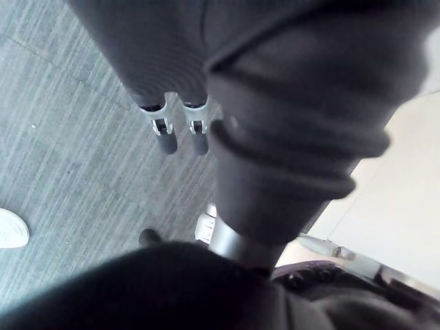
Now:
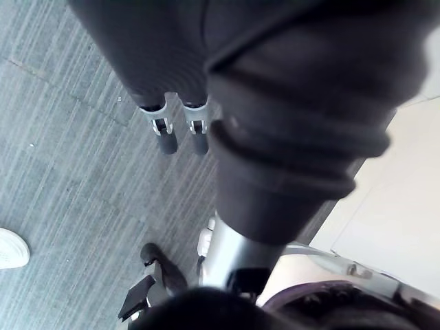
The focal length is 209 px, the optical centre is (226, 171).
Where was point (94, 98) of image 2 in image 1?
[97, 81]
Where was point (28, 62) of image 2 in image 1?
[32, 42]
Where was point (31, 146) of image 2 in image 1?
[33, 127]
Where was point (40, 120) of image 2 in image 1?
[43, 101]
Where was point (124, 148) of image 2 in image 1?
[125, 132]
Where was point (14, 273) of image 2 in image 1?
[13, 254]
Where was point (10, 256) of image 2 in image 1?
[10, 235]
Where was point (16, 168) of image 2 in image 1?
[17, 149]
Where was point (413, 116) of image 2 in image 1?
[415, 111]
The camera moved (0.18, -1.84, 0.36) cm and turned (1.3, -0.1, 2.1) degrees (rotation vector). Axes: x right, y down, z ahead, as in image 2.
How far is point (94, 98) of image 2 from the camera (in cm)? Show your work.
Same point in image 1: (97, 81)
Lens distortion: small
With the camera's turn undone = (97, 81) rotated by (-1.3, 0.1, -2.1) degrees = (96, 91)
Parallax in y = 91 − 98 = -7 px, too small to triangulate
Estimated depth ≈ 53.0 cm
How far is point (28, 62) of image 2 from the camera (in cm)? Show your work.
Same point in image 1: (32, 42)
Lens distortion: small
With the camera's turn undone = (32, 42) rotated by (-1.3, 0.1, -2.1) degrees = (31, 56)
Parallax in y = 56 − 62 = -6 px, too small to triangulate
Estimated depth ≈ 51.3 cm
